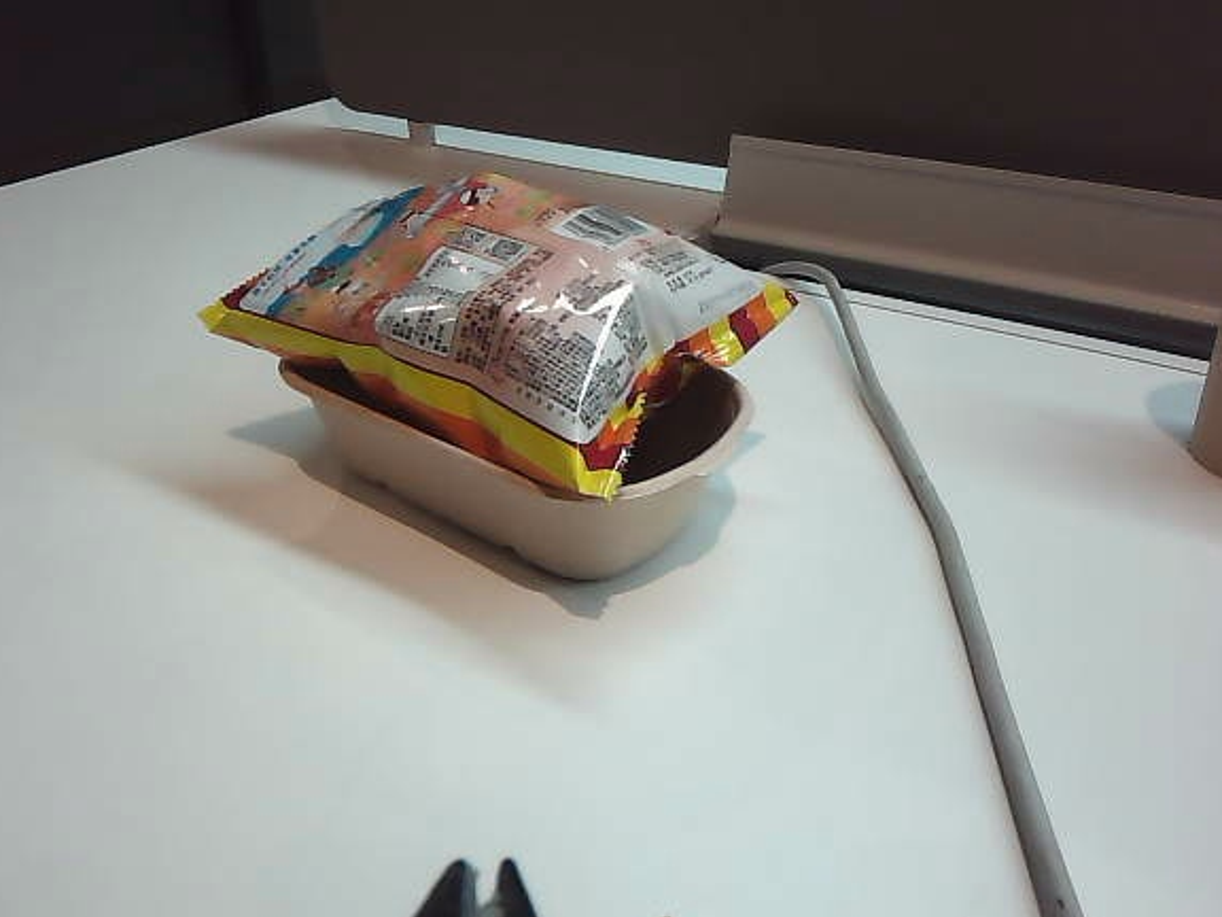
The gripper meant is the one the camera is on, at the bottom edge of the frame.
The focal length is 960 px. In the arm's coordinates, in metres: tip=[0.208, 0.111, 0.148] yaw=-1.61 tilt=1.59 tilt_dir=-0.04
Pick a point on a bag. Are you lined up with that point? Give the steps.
Bag: at (501, 308)
Spot straight below the gripper: below the picture
Error right in the picture ~ -0.020 m
Error up in the picture ~ 0.240 m
Picture right, in the arm's axes = (cos(yaw), sin(yaw)) = (cos(-1.61), sin(-1.61)) = (-0.039, -0.999)
Picture up, in the arm's axes = (-sin(yaw), cos(yaw)) = (0.999, -0.039)
Move = error right * picture right + error up * picture up = -0.020 * (-0.039, -0.999) + 0.240 * (0.999, -0.039) = (0.241, 0.011) m
New position = tip + move = (0.208, 0.111) + (0.241, 0.011) = (0.449, 0.122) m
Length of the move = sqrt(0.241**2 + 0.011**2) = 0.241 m
Lined up (within 0.02 m)? 0.241 >= 0.02, so no
